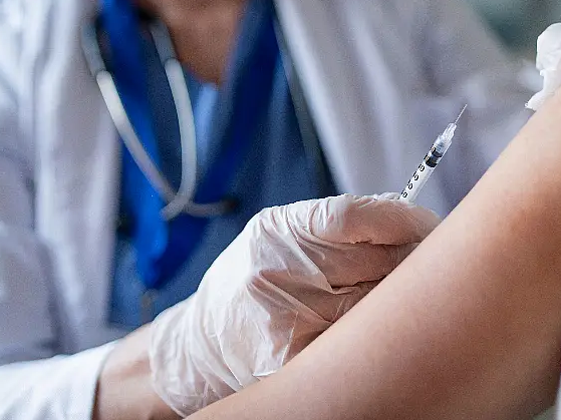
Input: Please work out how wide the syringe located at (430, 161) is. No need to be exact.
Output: 10 mm.
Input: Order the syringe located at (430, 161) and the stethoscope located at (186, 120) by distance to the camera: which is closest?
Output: The syringe.
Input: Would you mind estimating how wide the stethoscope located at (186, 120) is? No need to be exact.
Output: 192 mm.
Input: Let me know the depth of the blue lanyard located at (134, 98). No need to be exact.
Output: 1139 mm.
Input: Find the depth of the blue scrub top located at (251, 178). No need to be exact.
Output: 1113 mm.
